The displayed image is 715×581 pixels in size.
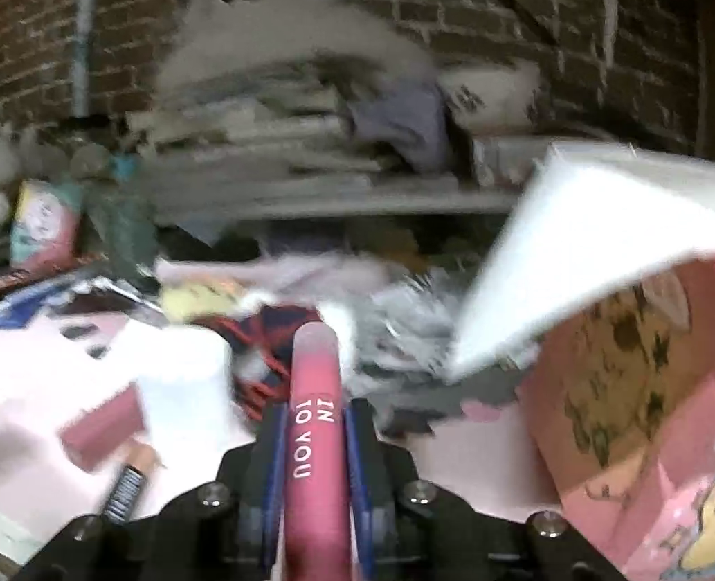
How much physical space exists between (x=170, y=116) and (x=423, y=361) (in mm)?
386

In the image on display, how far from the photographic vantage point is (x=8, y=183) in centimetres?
32.0

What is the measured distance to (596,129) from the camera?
1.290ft

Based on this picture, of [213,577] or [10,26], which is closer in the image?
[213,577]

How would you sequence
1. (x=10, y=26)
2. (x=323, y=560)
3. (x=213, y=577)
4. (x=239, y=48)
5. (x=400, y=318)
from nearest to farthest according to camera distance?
(x=213, y=577)
(x=323, y=560)
(x=400, y=318)
(x=239, y=48)
(x=10, y=26)

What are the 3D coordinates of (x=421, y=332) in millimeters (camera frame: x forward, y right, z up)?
(293, 45, -29)

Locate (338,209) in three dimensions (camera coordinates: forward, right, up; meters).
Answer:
(0.349, -0.016, 0.068)

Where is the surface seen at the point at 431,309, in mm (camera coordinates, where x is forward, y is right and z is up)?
(317, 56, -14)

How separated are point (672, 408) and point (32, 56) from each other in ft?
3.79

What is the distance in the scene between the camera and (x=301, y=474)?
97 millimetres

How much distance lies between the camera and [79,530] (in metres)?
0.06

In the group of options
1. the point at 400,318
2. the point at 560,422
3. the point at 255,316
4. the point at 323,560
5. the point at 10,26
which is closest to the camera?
the point at 323,560

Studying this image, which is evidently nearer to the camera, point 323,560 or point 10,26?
point 323,560

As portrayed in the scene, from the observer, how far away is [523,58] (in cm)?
58.3

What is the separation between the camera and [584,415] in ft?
0.49

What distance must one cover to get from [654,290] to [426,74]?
1.446 feet

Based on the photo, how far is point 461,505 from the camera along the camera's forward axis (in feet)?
0.24

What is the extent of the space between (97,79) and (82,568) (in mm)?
916

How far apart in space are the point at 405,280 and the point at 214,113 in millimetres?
264

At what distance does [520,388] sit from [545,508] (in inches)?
3.58

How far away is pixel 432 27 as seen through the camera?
1.924ft

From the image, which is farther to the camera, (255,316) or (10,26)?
(10,26)

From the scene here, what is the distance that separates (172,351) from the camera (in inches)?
6.16
